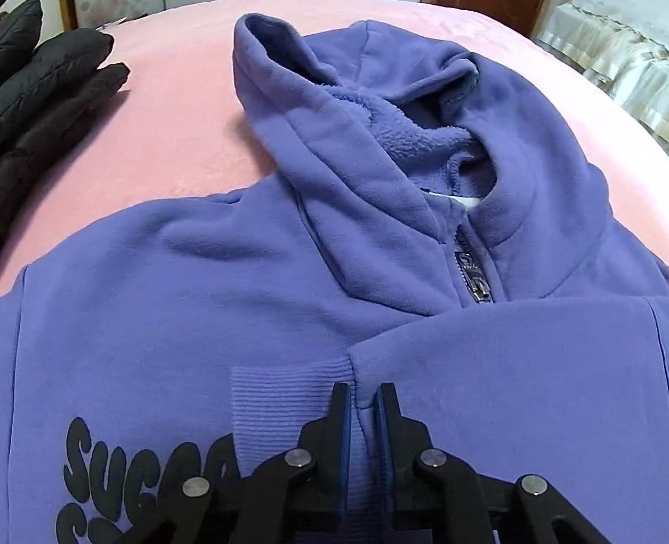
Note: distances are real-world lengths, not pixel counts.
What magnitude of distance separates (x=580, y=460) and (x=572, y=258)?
0.097m

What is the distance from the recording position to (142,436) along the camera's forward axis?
95mm

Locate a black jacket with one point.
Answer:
(0, 127)

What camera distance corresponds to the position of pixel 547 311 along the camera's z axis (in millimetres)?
119

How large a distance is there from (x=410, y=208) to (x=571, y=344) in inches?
3.64

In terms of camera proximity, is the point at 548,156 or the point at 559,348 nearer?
the point at 559,348

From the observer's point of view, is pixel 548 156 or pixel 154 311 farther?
pixel 548 156

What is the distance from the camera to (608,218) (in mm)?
144

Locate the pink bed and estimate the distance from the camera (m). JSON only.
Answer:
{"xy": [179, 127], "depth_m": 0.209}

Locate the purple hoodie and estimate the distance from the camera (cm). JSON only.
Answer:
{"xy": [185, 292], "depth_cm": 12.6}

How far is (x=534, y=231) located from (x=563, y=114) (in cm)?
25.1

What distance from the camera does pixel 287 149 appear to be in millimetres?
148

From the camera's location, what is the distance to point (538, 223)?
14.0 cm

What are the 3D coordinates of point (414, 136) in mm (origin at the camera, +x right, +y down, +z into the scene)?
(41, -72, 160)

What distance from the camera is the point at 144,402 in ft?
0.333

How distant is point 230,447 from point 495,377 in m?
0.096

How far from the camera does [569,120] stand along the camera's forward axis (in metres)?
0.259

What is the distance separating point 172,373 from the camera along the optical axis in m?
0.107

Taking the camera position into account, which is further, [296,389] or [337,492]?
[296,389]

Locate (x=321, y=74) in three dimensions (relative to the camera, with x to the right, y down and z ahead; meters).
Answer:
(-0.010, -0.127, 0.182)
